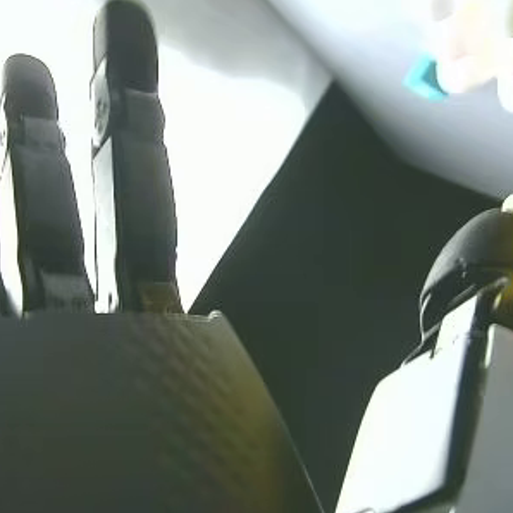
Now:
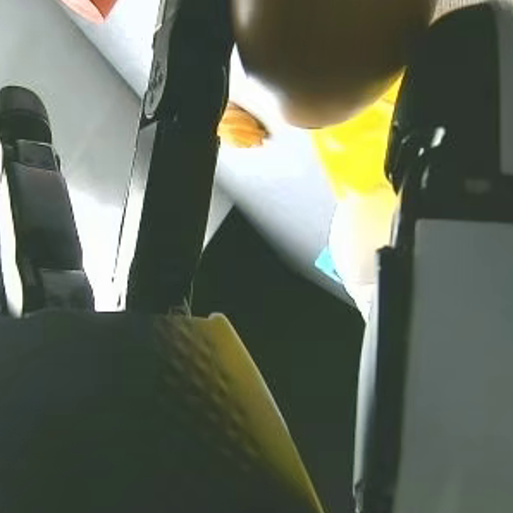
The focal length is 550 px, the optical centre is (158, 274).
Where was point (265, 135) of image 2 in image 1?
out of view
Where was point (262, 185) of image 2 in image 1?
[342, 13]
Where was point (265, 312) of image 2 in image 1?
[376, 204]
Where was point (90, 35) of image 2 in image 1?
out of view
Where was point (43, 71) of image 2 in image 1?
out of view
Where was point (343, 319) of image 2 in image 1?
[460, 202]
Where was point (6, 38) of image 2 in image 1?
out of view
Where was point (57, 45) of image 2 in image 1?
out of view
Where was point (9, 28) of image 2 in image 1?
out of view
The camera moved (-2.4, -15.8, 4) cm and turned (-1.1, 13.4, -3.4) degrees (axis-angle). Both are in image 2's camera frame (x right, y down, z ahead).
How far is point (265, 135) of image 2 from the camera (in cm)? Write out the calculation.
Same point in image 1: out of view, so can't triangulate
Depth ≈ 32.0 cm
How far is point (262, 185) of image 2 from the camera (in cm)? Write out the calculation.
Same point in image 1: (342, 13)
Lens distortion: too large to triangulate
Depth ≈ 45.4 cm
